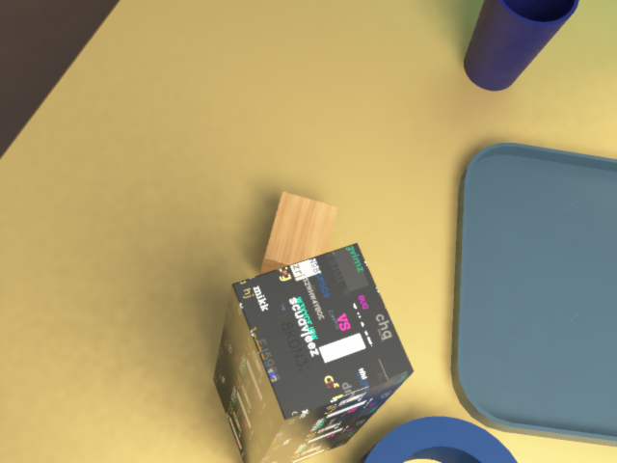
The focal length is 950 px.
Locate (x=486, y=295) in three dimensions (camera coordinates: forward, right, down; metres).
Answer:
(0.702, 0.131, 0.047)

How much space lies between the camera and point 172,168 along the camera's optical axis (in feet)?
2.33

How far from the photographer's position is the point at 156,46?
0.75 metres

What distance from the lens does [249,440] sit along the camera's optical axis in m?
0.58

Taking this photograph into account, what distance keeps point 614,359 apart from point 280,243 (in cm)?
26.1

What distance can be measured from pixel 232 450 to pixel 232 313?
17.3cm

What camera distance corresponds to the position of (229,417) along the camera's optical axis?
2.064ft

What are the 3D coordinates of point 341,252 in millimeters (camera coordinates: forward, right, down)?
(489, 17, 11)

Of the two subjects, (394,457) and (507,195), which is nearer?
(394,457)

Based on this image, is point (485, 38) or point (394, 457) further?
point (485, 38)

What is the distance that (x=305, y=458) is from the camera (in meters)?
0.63

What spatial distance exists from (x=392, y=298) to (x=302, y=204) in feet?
0.32

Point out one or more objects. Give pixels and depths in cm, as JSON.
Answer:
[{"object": "block", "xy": [298, 231], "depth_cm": 66.7}]

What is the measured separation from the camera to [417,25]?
31.20 inches

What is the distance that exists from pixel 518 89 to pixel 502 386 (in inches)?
9.92

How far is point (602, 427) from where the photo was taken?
675 millimetres

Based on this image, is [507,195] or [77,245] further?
[507,195]

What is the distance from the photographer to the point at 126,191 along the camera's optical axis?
69.8cm
